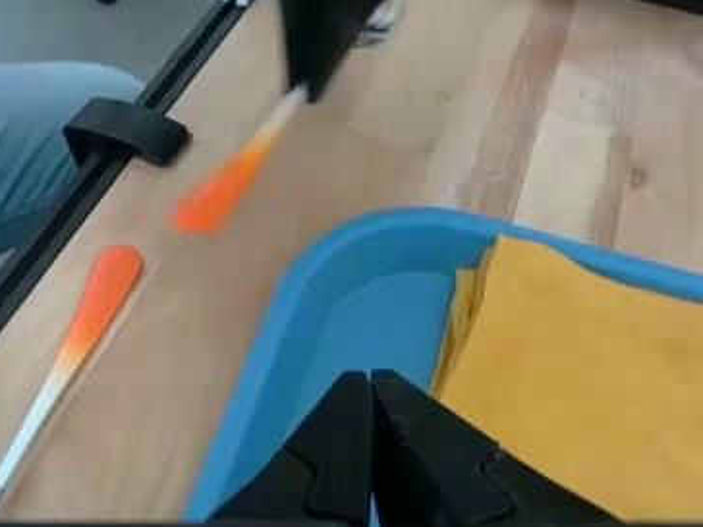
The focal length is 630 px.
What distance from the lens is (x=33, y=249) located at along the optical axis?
0.890ft

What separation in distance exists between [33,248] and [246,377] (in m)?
0.128

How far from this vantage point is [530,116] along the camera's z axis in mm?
343

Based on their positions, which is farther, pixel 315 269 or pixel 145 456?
pixel 315 269

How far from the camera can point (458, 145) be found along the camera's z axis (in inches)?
12.85

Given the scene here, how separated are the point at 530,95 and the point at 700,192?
0.323ft

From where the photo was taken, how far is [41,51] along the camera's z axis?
58.85 inches

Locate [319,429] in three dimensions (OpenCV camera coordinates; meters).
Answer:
(-0.004, 0.021, 0.080)

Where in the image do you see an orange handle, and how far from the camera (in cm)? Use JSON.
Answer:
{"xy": [80, 313], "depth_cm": 25.2}

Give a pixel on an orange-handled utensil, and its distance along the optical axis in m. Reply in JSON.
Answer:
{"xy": [230, 180], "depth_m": 0.300}

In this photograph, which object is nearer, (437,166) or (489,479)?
(489,479)

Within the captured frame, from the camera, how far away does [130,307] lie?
25.7 cm

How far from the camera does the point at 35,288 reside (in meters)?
0.258

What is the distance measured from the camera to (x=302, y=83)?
0.279 m

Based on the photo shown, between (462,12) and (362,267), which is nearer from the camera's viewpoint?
(362,267)

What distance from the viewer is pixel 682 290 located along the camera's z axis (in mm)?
261

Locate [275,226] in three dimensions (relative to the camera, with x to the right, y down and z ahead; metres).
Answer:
(-0.036, -0.017, 0.288)

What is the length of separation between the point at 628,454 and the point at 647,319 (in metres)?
0.057

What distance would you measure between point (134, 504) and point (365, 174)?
0.182 meters
